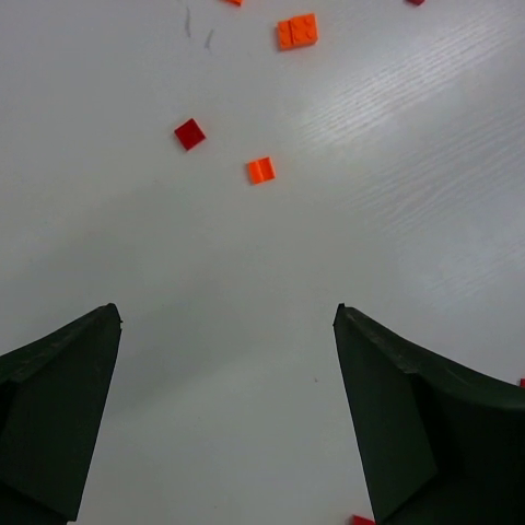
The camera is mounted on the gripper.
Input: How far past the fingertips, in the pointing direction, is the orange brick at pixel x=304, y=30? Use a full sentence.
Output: The forward offset of the orange brick at pixel x=304, y=30 from the gripper's fingertips along the approach axis is 0.211 m.
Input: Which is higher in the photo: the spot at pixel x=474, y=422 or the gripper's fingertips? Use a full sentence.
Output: The gripper's fingertips are higher in the photo.
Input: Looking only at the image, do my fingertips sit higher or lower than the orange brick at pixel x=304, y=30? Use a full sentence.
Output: In the image, the fingertips appear lower than the orange brick at pixel x=304, y=30.
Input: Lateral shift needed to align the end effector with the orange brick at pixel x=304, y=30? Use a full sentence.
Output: The lateral shift required before the jaws line up with the orange brick at pixel x=304, y=30 is 0.047 m right.
